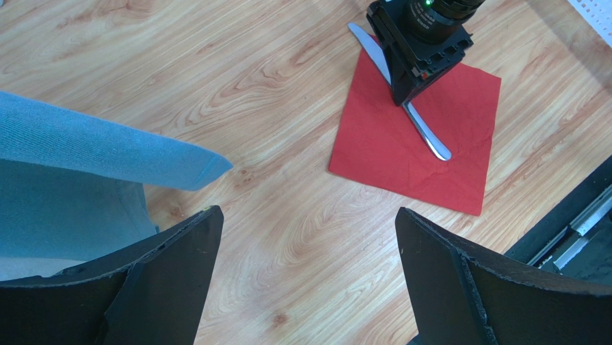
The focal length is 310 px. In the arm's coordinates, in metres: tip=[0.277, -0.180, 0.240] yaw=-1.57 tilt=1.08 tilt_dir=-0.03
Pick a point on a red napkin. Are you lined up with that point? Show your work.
Red napkin: pixel (383, 157)
Where the gripper would land, going straight down: (298, 229)
Error right in the image ≈ 0.106 m
Error up in the image ≈ 0.091 m
Image right, in the arm's axes = (cos(yaw), sin(yaw)) = (cos(-1.57), sin(-1.57)) = (0.001, -1.000)
Image up, in the arm's axes = (-sin(yaw), cos(yaw)) = (1.000, 0.001)
Move = error right × image right + error up × image up = 0.106 × (0.001, -1.000) + 0.091 × (1.000, 0.001) = (0.091, -0.106) m
Target = tip + move = (0.277, -0.180) + (0.091, -0.106) = (0.368, -0.286) m
Distance to move = √(0.091² + (-0.106)²) = 0.140 m
Lined up (within 0.02 m)? 0.140 ≥ 0.02, so no
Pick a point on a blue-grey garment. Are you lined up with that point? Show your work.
Blue-grey garment: pixel (79, 161)
Where the gripper would land, going straight down: (298, 229)
Error right in the image ≈ -0.100 m
Error up in the image ≈ 0.020 m
Image right, in the arm's axes = (cos(yaw), sin(yaw)) = (cos(-1.57), sin(-1.57)) = (0.001, -1.000)
Image up, in the arm's axes = (-sin(yaw), cos(yaw)) = (1.000, 0.001)
Move = error right × image right + error up × image up = -0.100 × (0.001, -1.000) + 0.020 × (1.000, 0.001) = (0.020, 0.100) m
Target = tip + move = (0.277, -0.180) + (0.020, 0.100) = (0.297, -0.080) m
Distance to move = √(0.020² + 0.100²) = 0.102 m
Lined up (within 0.02 m)? 0.102 ≥ 0.02, so no
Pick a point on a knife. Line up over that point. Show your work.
Knife: pixel (368, 43)
Where the gripper would land, going straight down: (298, 229)
Error right in the image ≈ 0.091 m
Error up in the image ≈ 0.248 m
Image right, in the arm's axes = (cos(yaw), sin(yaw)) = (cos(-1.57), sin(-1.57)) = (0.001, -1.000)
Image up, in the arm's axes = (-sin(yaw), cos(yaw)) = (1.000, 0.001)
Move = error right × image right + error up × image up = 0.091 × (0.001, -1.000) + 0.248 × (1.000, 0.001) = (0.248, -0.091) m
Target = tip + move = (0.277, -0.180) + (0.248, -0.091) = (0.525, -0.271) m
Distance to move = √(0.248² + (-0.091)²) = 0.264 m
Already lined up (within 0.02 m)? 0.264 ≥ 0.02, so no
